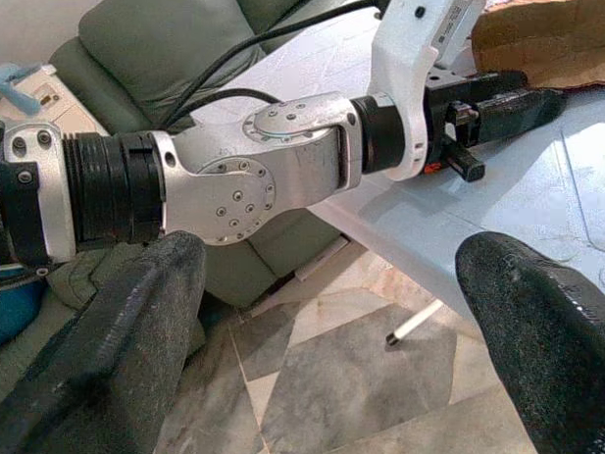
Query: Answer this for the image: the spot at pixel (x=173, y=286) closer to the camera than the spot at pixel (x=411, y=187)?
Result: yes
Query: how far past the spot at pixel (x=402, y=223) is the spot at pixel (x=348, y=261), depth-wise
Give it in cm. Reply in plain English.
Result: From the camera, the spot at pixel (x=348, y=261) is more distant than the spot at pixel (x=402, y=223) by 93.6 cm.
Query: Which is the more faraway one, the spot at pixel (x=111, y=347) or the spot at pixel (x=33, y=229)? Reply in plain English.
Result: Ranking the spot at pixel (x=111, y=347) and the spot at pixel (x=33, y=229) by depth, the farther comes out as the spot at pixel (x=33, y=229).
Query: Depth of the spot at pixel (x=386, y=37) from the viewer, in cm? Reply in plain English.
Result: By my estimate, the spot at pixel (x=386, y=37) is 20.4 cm from the camera.
